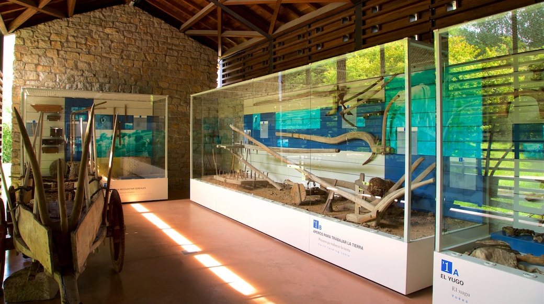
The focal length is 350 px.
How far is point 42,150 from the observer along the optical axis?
7.02 metres

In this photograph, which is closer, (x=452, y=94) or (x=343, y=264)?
(x=452, y=94)

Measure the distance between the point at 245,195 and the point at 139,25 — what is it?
21.3 ft

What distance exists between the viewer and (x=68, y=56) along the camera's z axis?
8.55 m

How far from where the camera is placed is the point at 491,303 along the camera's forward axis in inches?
93.4

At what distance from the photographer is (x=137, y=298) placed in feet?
10.2

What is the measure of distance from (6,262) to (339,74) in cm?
441

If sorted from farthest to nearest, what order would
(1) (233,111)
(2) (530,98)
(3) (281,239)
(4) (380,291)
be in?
(1) (233,111)
(3) (281,239)
(4) (380,291)
(2) (530,98)

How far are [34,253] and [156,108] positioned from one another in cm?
632

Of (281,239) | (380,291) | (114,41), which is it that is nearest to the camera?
(380,291)

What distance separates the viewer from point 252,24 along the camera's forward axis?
8250 mm

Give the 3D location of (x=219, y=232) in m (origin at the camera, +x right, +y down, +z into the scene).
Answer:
(-0.81, 1.24, 5.31)

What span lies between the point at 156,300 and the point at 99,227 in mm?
828

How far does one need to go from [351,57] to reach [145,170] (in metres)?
5.97

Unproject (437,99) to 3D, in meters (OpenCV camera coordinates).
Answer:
(1.29, -0.41, 2.70)

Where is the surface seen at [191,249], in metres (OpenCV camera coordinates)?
(-1.04, 1.27, 4.49)

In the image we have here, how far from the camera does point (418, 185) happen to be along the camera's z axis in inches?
128

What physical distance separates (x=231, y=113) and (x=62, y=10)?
5.60 meters

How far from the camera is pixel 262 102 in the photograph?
544 centimetres

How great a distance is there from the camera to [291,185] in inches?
194

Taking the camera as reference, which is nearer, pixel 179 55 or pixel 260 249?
pixel 260 249

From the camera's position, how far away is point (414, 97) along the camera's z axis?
3.33m
